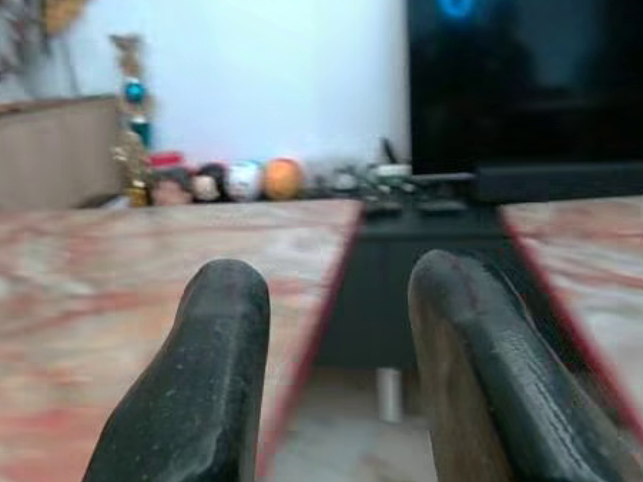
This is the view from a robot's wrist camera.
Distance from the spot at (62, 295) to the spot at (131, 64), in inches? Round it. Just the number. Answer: 46
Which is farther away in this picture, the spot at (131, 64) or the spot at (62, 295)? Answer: spot at (131, 64)
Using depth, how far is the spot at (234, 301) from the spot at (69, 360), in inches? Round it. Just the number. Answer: 18
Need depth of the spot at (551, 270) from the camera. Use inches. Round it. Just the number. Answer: 23
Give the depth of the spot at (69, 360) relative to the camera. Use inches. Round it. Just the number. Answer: 19
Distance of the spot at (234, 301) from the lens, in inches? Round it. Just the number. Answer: 3
